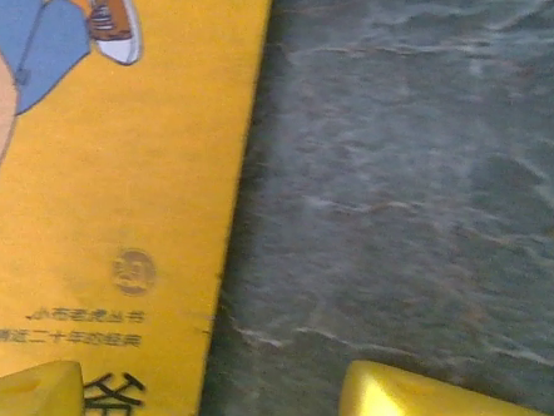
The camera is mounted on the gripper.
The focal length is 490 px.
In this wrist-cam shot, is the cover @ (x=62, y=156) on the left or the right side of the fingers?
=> left
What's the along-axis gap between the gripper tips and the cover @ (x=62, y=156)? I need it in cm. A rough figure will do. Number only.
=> 3
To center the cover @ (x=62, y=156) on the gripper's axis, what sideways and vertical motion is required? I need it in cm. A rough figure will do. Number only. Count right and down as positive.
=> (-3, -4)
